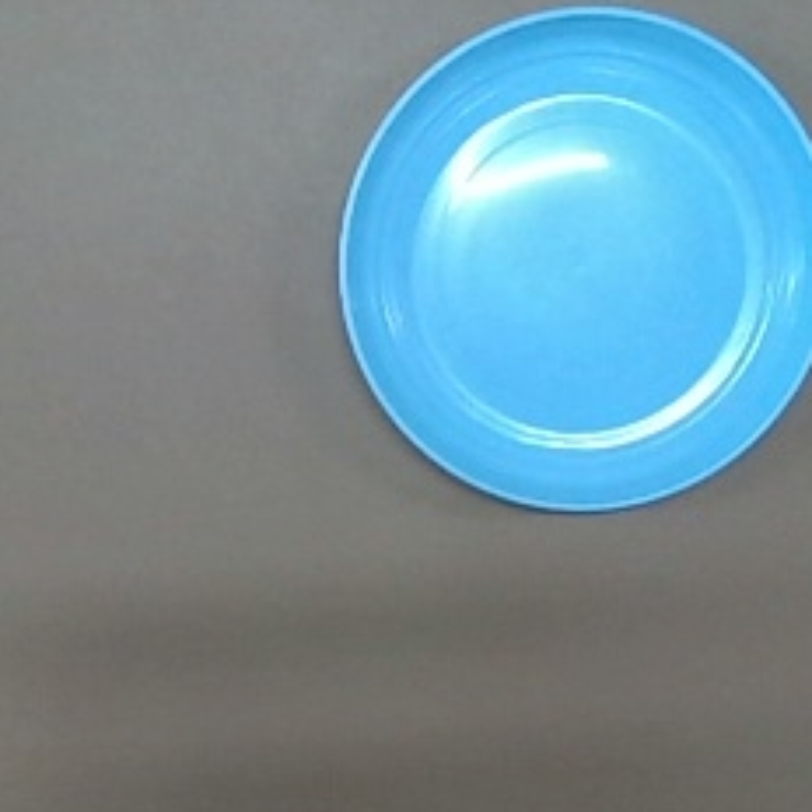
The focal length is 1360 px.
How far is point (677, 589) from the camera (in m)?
0.59
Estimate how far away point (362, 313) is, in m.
0.55
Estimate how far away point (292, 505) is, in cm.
58.3
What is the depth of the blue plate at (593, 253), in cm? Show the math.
Real size ≈ 19.8 cm
Edges: (588, 8), (588, 512)
Size in the image = 512 − 8 = 504 px
Depth = focal length × real size ÷ size in the image = 1360 × 19.8 ÷ 504 = 53.4 cm
